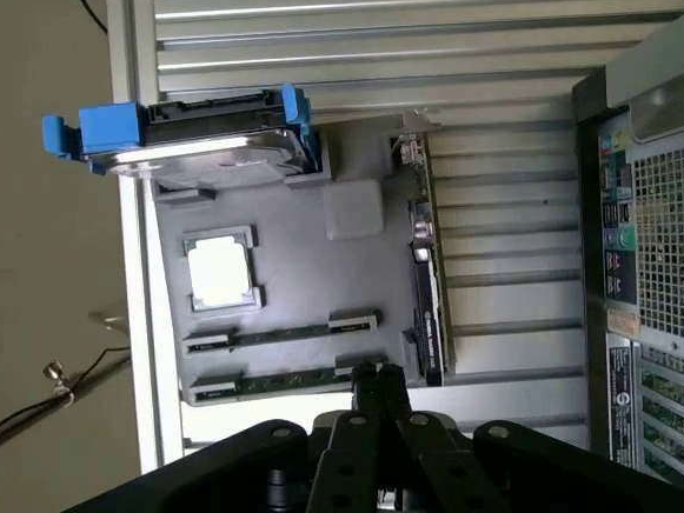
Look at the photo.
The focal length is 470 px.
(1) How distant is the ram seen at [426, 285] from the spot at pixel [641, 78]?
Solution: About 7.0 inches.
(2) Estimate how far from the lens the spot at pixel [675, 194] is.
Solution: Looks like 10.6 inches.
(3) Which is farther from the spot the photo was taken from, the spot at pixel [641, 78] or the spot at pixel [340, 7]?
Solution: The spot at pixel [340, 7] sits farther back.
